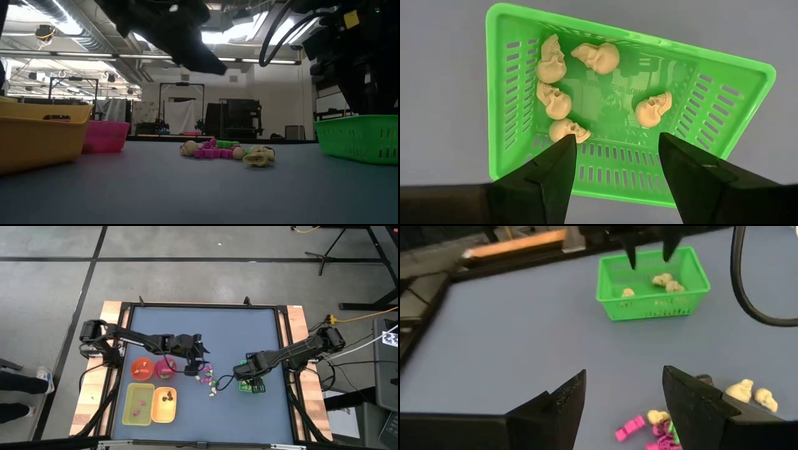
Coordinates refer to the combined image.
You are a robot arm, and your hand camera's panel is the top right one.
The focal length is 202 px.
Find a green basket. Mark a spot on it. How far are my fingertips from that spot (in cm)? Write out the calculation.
Where the fingertips would meet: at (616, 145), depth ≈ 10.9 cm
Green basket: at (503, 74), depth ≈ 11.3 cm
Forward = object depth − fingertip depth = 11.3 − 10.9 = 0.4 cm
Right of the fingertips ≈ -6.3 cm
Down from the fingertips ≈ -3.9 cm
Distance = √(forward² + right² + down²) = √(0.4² + (-6.3)² + (-3.9)²) = 7.4 cm
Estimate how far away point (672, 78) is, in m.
0.16
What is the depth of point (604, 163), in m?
0.17
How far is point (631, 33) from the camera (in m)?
0.10
